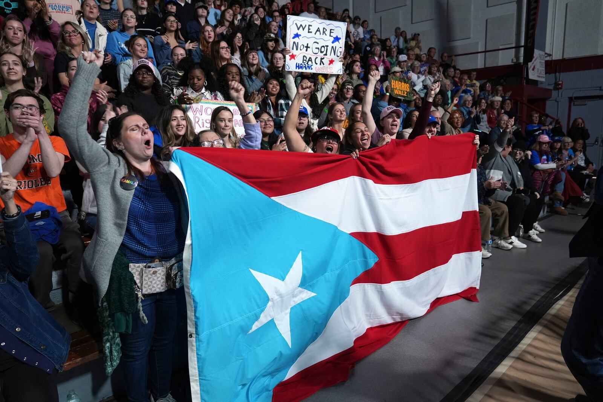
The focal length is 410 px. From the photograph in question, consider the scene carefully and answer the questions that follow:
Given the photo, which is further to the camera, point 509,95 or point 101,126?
point 509,95

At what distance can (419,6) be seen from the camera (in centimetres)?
1549

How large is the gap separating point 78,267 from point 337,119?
2.77m

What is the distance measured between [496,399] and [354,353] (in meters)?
0.88

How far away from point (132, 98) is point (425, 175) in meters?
2.91

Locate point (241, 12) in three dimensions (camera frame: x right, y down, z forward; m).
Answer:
(-1.24, -3.88, 8.50)

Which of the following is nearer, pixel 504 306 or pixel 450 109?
pixel 504 306

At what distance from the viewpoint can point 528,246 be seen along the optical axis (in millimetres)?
5656

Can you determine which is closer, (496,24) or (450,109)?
(450,109)

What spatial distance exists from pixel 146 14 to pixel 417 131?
15.5 ft

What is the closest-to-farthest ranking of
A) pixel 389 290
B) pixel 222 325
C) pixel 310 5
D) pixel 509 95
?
pixel 222 325 → pixel 389 290 → pixel 310 5 → pixel 509 95

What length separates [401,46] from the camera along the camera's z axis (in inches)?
503

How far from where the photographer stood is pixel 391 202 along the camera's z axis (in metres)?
3.10

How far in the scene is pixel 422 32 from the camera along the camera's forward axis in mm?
15633

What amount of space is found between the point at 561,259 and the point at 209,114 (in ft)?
14.8

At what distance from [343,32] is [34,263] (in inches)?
162

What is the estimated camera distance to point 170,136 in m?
3.08

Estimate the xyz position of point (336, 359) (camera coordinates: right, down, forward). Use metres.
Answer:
(0.23, 1.03, 2.69)

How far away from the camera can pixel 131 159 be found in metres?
2.04

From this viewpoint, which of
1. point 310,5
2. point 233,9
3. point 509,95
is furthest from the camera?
point 509,95

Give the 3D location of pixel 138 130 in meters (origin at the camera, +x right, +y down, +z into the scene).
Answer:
(-0.80, -0.34, 2.02)

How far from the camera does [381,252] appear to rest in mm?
3035

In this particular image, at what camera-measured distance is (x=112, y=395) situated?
95.6 inches
